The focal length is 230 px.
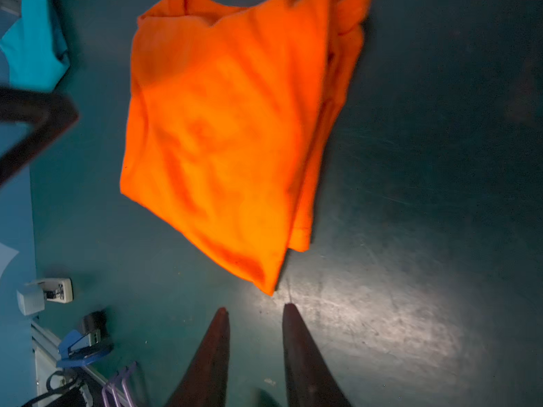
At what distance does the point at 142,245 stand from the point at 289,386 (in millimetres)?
268

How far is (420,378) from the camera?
0.537 ft

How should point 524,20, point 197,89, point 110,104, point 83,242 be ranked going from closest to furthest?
point 524,20 < point 197,89 < point 110,104 < point 83,242

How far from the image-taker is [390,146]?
159mm

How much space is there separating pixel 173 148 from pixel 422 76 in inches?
7.85

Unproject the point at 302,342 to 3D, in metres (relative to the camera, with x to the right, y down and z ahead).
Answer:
(0.009, 0.041, 0.076)

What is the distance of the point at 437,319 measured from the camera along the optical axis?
156mm

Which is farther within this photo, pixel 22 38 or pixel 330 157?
pixel 22 38

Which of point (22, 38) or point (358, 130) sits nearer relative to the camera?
point (358, 130)

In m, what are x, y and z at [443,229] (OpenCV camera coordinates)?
(0.102, 0.014, 0.151)

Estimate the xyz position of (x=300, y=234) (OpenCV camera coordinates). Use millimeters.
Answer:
(21, 21, 181)

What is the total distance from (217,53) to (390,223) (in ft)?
0.564

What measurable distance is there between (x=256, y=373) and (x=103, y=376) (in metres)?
0.317

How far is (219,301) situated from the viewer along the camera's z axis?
9.35 inches

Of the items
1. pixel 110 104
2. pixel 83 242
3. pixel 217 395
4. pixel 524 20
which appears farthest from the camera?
pixel 83 242

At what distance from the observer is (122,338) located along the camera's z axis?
0.329 meters

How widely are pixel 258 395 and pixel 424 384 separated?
0.139 meters

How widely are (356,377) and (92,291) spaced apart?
15.84 inches

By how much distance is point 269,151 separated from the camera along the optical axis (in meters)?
0.171

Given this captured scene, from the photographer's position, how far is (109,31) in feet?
0.970

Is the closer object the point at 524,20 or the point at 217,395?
the point at 217,395

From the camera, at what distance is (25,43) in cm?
38.8

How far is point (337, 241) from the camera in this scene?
180 millimetres
